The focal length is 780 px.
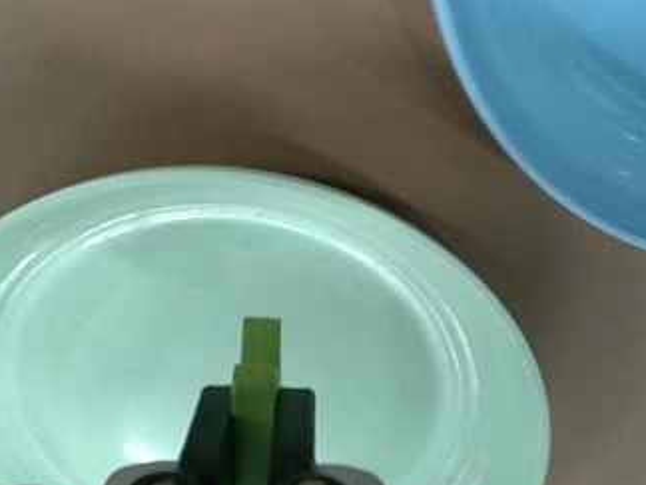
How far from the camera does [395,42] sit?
200mm

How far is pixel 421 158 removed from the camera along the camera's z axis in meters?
0.218

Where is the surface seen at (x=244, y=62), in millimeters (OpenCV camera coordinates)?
(-21, -48, 203)

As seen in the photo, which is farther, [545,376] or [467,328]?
[545,376]

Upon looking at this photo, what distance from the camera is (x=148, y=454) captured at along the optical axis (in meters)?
0.271

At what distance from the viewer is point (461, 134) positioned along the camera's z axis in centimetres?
21.4

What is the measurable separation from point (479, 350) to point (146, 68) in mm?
127

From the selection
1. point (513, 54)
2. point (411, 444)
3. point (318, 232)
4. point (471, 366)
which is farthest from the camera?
point (411, 444)

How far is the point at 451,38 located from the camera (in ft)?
0.572

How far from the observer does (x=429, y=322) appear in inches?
9.49

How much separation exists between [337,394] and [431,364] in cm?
3.2

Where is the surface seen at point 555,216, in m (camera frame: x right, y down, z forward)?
(0.068, -0.008, 0.228)

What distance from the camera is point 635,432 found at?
272 millimetres

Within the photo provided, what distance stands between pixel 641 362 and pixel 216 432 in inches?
6.51

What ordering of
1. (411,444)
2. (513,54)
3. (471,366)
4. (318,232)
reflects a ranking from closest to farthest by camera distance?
(513,54) < (318,232) < (471,366) < (411,444)

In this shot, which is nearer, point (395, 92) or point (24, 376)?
point (395, 92)

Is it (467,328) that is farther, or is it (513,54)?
(467,328)

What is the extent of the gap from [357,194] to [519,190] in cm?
4.6

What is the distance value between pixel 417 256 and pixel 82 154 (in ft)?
0.323

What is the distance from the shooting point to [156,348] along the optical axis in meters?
0.248

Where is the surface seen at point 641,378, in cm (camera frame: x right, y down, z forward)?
(10.4, 4.4, 25.9)

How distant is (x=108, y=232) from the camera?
0.729ft

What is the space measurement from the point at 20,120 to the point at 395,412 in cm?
14.9
